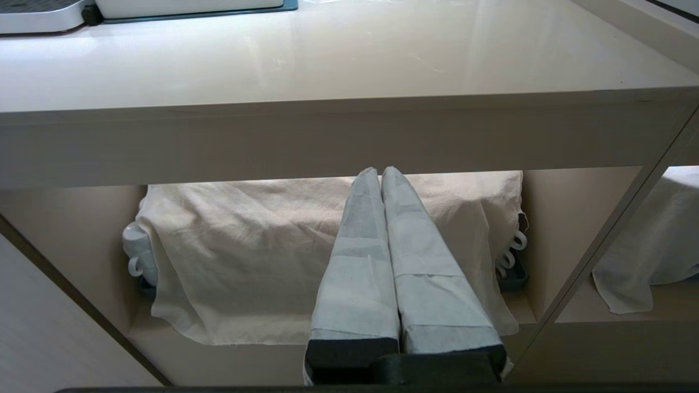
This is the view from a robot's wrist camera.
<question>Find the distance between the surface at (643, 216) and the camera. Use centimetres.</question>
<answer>66.7 centimetres</answer>
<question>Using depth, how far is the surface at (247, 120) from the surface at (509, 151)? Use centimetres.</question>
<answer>28.1 centimetres</answer>
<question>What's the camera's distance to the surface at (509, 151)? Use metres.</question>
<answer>0.398 metres</answer>
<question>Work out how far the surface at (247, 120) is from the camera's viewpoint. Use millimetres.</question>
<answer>362 millimetres</answer>
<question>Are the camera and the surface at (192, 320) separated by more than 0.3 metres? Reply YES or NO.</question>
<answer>YES</answer>
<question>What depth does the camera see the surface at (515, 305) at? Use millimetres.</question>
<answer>708 millimetres</answer>
